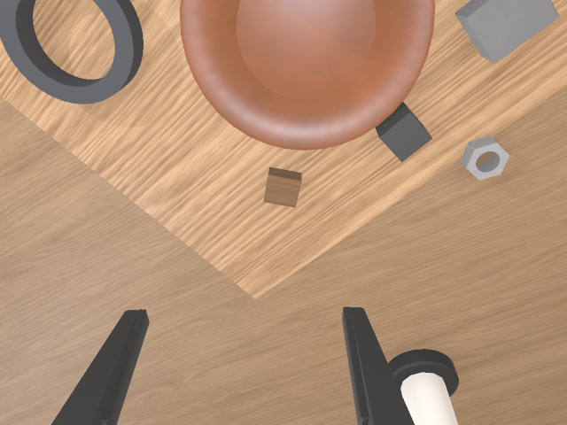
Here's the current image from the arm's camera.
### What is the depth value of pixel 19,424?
658 mm

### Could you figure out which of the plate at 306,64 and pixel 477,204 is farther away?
pixel 477,204

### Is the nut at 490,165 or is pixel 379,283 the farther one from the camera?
pixel 379,283

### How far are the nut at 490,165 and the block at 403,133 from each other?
99 mm

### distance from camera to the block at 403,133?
346 mm

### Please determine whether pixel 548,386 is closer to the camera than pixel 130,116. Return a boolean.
false

